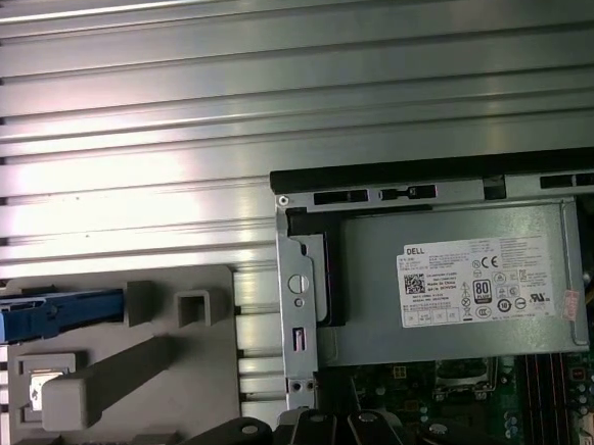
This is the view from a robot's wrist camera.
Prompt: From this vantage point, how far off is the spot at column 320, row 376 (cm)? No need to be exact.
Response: roughly 19 centimetres

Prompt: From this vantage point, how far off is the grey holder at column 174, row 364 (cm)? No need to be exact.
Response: roughly 37 centimetres

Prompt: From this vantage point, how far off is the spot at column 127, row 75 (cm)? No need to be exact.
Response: roughly 40 centimetres

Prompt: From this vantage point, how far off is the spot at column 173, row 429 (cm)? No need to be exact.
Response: roughly 36 centimetres

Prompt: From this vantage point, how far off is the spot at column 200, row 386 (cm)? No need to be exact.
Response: roughly 36 centimetres

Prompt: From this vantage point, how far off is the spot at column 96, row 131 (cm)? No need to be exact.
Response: roughly 40 centimetres

